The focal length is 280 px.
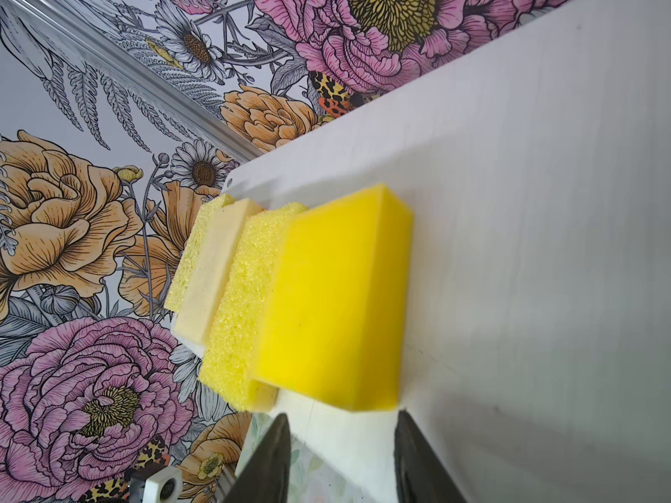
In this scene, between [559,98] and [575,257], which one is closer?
[575,257]

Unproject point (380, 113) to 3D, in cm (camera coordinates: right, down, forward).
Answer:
(2.9, -8.3, 18.6)

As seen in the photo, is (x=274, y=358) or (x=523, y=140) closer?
(x=523, y=140)

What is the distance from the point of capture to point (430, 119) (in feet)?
0.498

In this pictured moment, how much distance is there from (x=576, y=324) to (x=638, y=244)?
26 millimetres

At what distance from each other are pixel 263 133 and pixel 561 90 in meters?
0.635

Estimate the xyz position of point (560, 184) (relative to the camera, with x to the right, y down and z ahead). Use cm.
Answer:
(7.8, -2.1, 9.7)

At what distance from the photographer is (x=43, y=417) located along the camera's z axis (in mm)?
505

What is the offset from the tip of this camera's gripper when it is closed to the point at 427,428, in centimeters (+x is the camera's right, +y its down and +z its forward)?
(3.2, 0.5, 0.7)

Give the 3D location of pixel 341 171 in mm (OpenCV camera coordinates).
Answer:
(4, -50, 194)

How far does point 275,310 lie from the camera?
0.150 m

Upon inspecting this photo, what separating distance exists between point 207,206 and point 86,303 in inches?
16.24

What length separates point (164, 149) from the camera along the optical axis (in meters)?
0.620

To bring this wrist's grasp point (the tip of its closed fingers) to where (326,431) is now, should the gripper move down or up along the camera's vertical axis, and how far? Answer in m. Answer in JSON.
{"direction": "down", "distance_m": 0.023}

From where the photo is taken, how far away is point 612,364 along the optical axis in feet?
0.236

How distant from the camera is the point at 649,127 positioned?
0.281ft

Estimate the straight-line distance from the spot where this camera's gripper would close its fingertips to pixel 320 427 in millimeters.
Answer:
47

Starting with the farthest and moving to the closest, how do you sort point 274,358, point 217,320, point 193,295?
point 193,295 → point 217,320 → point 274,358

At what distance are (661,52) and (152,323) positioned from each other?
75.3 centimetres

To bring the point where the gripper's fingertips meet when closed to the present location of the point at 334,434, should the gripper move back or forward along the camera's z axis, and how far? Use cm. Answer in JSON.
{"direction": "forward", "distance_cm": 3.3}

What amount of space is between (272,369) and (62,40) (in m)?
0.700

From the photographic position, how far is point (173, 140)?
63.2 centimetres

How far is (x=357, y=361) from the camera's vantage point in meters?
0.101

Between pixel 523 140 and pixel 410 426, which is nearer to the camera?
pixel 410 426

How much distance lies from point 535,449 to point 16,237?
71.8 cm

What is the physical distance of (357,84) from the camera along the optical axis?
1.445 feet

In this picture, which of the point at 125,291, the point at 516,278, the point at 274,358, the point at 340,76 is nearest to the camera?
the point at 516,278
